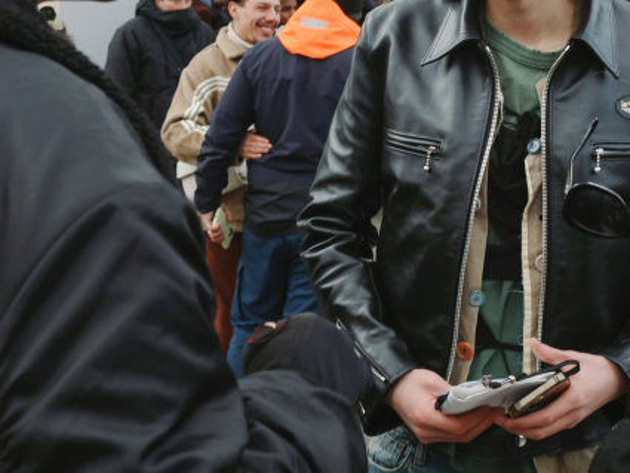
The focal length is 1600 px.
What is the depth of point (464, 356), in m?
2.00
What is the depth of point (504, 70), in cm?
205.6
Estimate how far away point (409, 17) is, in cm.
215.2
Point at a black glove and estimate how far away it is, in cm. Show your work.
Location: (309, 355)
Endpoints: (249, 337), (368, 372)
Apparent size = sqrt((368 - 249)**2 + (372 - 337)**2) = 124 px
Real size ~ 11.9 cm
Distance from the camera = focal length * real size / apparent size = 1600 * 11.9 / 124 = 153.5 cm
